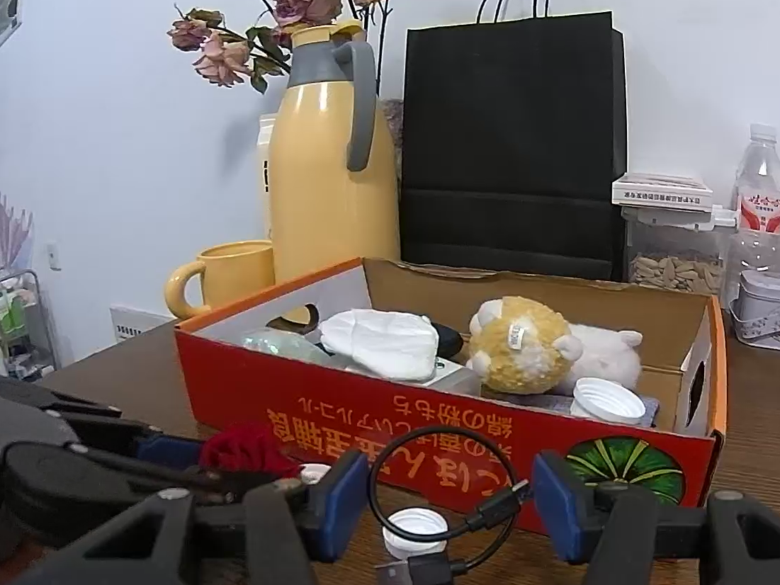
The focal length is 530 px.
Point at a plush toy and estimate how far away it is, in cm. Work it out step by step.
Pixel: (523, 348)
Edge pixels: (477, 313), (560, 379)
Size in the image = √((560 - 477)² + (379 - 313)²) = 106 px
Actual size ≈ 6.1 cm
Depth = focal length · actual size / size in the image = 530 · 6.1 / 106 = 30.5 cm
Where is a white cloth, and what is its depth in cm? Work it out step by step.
Pixel: (397, 345)
Edge pixels: (322, 338), (437, 350)
Size in the image = √((437 - 322)² + (350 - 338)²) = 116 px
Actual size ≈ 7.2 cm
Depth = focal length · actual size / size in the image = 530 · 7.2 / 116 = 32.9 cm
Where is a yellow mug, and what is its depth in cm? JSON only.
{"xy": [232, 271], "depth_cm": 53.9}
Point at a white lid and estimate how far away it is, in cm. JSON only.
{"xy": [759, 284], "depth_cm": 46.1}
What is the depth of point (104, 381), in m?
0.409
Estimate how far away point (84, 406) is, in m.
0.211
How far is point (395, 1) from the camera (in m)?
0.646
